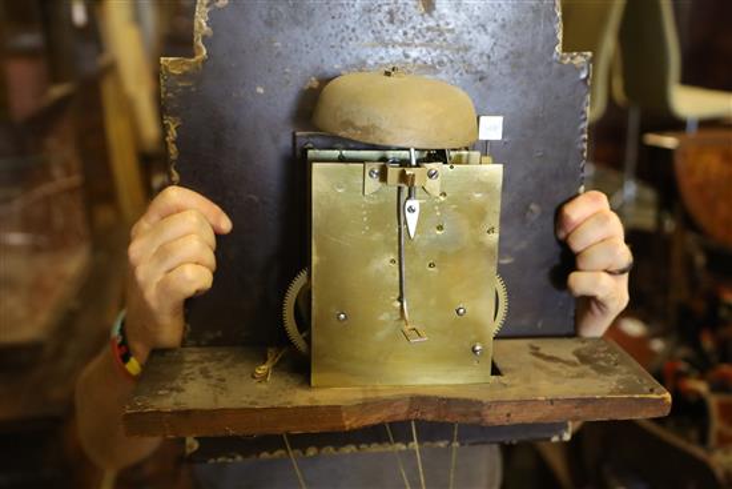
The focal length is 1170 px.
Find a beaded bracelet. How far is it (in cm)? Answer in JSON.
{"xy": [124, 348], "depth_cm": 91.8}
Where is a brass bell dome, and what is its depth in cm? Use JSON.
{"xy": [397, 111], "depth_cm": 72.9}
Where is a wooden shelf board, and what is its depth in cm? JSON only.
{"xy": [316, 411], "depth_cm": 77.4}
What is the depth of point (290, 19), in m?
0.836
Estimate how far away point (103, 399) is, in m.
0.973
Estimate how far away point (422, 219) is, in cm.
79.5
